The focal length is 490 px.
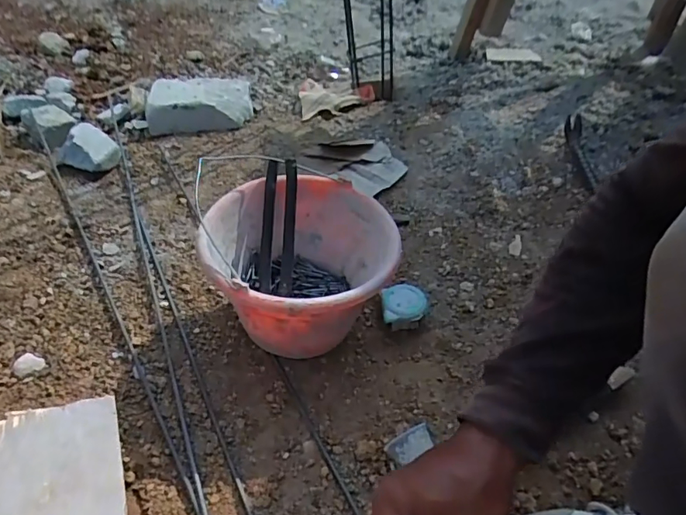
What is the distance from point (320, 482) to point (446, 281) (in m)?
0.36

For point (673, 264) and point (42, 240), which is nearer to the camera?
point (673, 264)

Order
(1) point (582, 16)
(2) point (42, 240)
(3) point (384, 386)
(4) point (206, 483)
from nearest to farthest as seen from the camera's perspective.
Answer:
(4) point (206, 483), (3) point (384, 386), (2) point (42, 240), (1) point (582, 16)

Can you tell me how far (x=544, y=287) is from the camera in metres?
0.40

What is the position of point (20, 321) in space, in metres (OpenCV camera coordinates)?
(-0.459, 0.091, 0.665)

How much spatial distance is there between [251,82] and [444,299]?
0.84 meters

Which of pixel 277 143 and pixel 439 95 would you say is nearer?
pixel 277 143

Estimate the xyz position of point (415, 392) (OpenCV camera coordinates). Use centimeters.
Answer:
(8.9, 17.0, 63.3)

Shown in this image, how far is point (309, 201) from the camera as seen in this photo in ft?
2.26

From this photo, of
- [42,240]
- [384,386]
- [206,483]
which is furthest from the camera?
[42,240]

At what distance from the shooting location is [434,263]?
2.649 ft

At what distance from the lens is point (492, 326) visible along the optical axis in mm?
732

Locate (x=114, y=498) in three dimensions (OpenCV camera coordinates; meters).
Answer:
(-0.218, 0.229, 0.452)

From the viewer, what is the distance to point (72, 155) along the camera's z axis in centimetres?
91.1

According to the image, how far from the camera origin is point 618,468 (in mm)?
585

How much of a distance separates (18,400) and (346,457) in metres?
0.41

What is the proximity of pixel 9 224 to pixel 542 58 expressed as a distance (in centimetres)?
141.2

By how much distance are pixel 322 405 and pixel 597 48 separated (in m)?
1.47

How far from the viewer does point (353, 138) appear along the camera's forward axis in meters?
1.04

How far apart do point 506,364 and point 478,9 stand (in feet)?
4.11

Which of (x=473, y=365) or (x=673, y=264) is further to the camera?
(x=473, y=365)

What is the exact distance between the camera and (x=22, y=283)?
2.320 ft

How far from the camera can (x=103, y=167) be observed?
0.90 metres
